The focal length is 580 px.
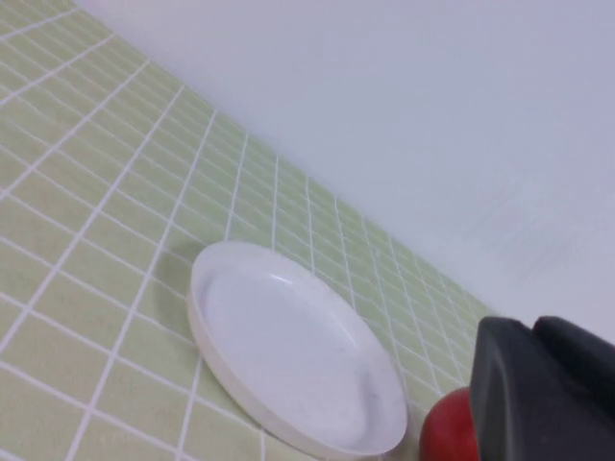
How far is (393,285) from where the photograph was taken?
68.7 cm

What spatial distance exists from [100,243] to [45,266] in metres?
0.05

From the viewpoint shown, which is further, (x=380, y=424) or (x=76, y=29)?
(x=76, y=29)

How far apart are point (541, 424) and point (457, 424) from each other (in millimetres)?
350

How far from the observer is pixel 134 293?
1.177ft

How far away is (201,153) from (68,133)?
0.546ft

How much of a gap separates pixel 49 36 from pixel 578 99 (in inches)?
24.13

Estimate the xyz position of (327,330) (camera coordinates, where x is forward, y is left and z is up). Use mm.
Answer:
(479, -19, -72)

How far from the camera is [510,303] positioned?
0.88 metres

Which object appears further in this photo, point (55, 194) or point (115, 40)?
point (115, 40)

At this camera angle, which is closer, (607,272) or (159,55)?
(159,55)

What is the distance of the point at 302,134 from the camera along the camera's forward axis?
2.520 ft

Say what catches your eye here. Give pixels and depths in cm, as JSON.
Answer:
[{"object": "white plate", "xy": [289, 351], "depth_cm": 41.8}, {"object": "apple", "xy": [447, 431], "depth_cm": 39.9}]

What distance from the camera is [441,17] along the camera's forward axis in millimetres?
695

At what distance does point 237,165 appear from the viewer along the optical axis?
2.124ft

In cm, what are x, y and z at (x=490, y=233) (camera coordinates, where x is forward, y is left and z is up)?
(82.9, -26.4, 1.4)

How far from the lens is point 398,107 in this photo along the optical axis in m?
0.75

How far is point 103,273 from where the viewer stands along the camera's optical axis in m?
0.35
